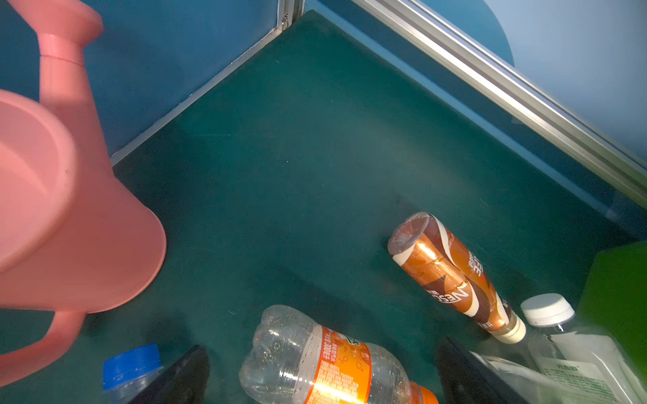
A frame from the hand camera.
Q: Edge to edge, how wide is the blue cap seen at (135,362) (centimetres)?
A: I'd say 1.7 centimetres.
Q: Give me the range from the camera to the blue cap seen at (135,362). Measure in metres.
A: I'd estimate 0.149 metres.
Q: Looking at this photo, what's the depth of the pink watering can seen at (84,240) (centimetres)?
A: I'd say 11.7 centimetres.
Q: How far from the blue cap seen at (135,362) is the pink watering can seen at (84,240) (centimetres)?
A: Close to 8.5 centimetres.
